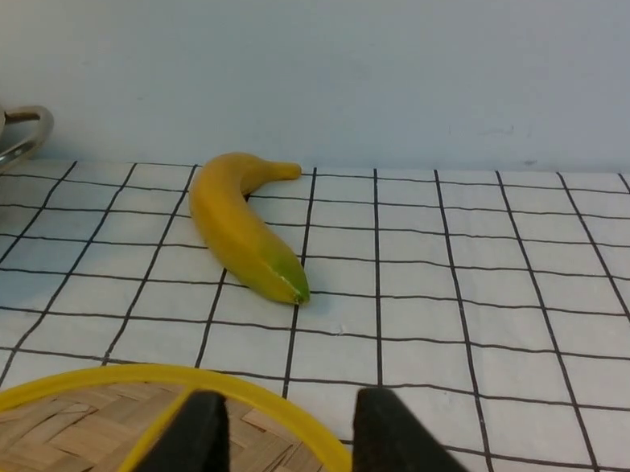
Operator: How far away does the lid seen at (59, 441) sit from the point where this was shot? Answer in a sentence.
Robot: I'd say 11.7 inches.
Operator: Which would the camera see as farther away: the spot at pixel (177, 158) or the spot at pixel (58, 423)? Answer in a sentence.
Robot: The spot at pixel (177, 158) sits farther back.
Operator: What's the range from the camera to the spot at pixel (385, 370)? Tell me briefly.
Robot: Roughly 14.9 inches.
